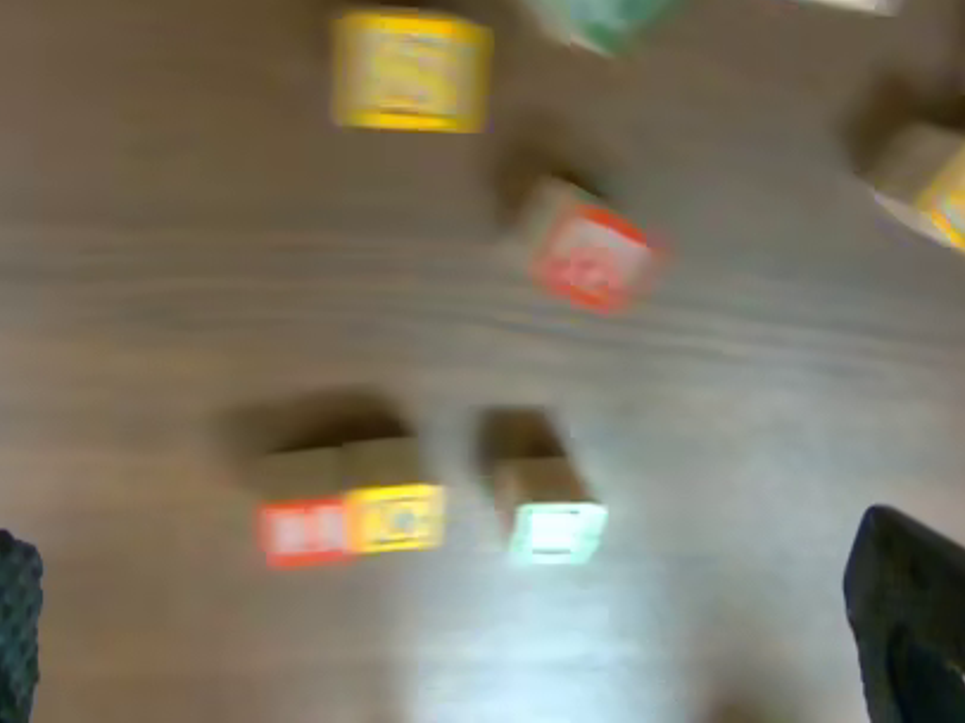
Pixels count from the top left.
Prompt: Seen from behind a backlit sign showing this photo, does the yellow block @ (400, 510) appear to the right or left of the wooden letter block @ (552, 512)? Format: JSON
Response: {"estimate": "right"}

Prompt: Seen from behind a backlit sign showing this photo, does the yellow block @ (400, 510) appear to the right or left of the wooden letter block @ (552, 512)? Format: JSON
Response: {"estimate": "right"}

